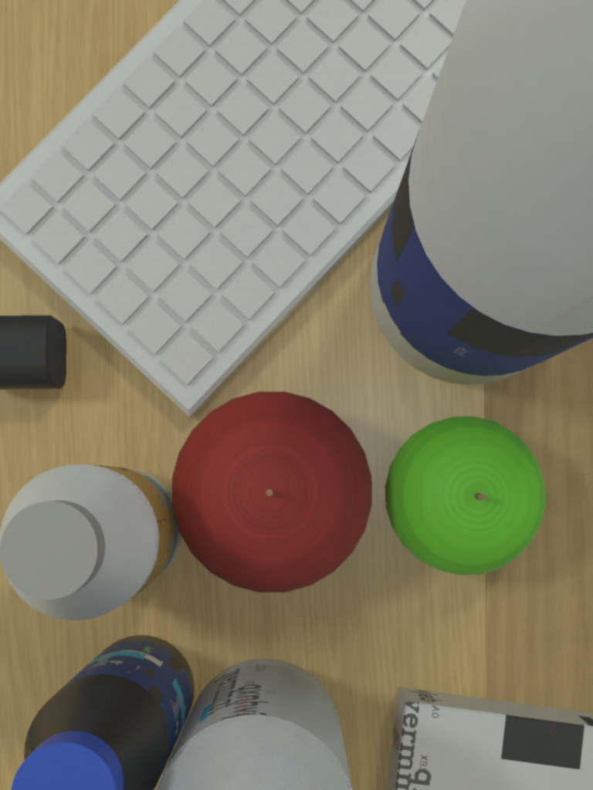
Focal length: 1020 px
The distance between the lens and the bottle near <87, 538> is 31.3 centimetres.
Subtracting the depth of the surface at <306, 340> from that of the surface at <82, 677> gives -9.9 centimetres.
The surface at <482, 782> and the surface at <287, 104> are 29.2 centimetres apart.
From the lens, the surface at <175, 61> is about 44.2 centimetres away.
